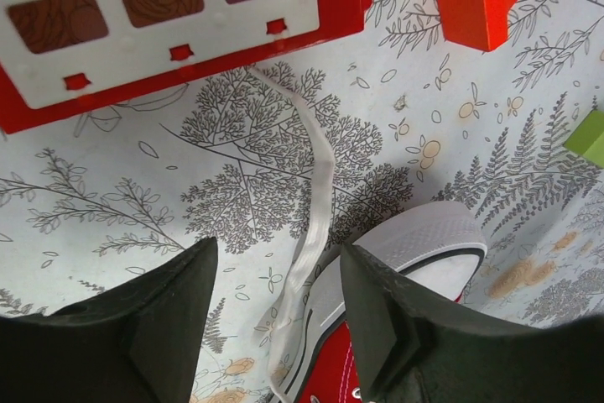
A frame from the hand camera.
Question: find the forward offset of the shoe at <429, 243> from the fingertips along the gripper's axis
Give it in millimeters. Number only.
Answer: 8

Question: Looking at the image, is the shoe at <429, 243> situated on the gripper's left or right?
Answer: right

